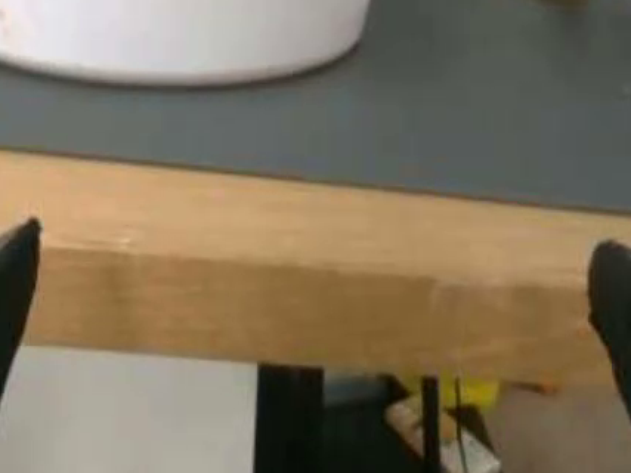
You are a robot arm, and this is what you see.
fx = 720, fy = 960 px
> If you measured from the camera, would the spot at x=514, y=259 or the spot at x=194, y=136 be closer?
The spot at x=514, y=259
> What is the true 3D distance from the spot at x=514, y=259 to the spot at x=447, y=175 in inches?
1.6 in
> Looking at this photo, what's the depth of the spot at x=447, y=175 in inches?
8.9 in
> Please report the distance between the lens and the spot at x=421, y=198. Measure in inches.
8.4 in
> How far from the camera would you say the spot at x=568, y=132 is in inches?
10.6 in
